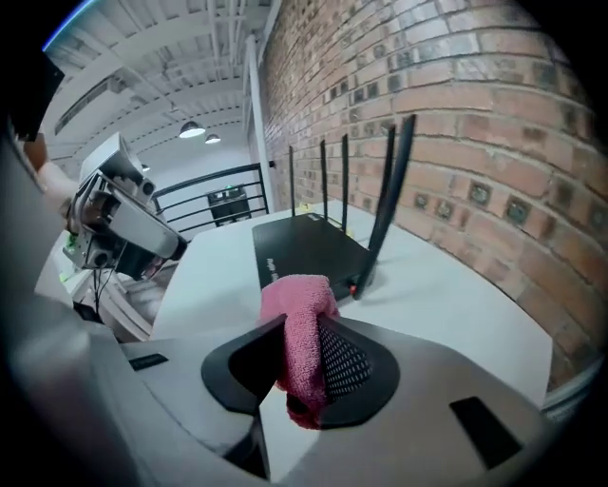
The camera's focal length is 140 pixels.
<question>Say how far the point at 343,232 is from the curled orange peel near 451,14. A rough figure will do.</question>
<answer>I'd need a view that shows the curled orange peel, and this one doesn't.</answer>
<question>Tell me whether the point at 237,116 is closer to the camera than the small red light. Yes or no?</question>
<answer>no</answer>
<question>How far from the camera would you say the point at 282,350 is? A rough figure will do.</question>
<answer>9 centimeters</answer>
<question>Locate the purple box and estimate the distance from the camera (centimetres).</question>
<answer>The camera can't see the purple box from here.</answer>
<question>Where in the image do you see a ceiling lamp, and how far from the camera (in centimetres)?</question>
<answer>193,129, 192 centimeters</answer>
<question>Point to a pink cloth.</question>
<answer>295,297</answer>
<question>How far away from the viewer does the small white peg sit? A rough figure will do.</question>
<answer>I don't see a small white peg.</answer>
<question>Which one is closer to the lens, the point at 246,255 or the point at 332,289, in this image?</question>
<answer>the point at 332,289</answer>
